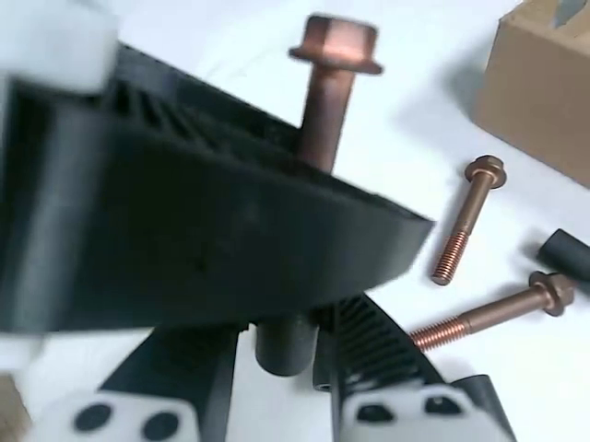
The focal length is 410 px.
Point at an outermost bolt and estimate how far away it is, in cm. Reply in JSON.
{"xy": [338, 45], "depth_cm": 8.1}
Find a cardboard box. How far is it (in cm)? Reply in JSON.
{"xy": [533, 100], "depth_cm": 20.9}
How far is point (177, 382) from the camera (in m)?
0.083
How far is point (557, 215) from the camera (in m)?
0.210
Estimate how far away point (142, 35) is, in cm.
33.4
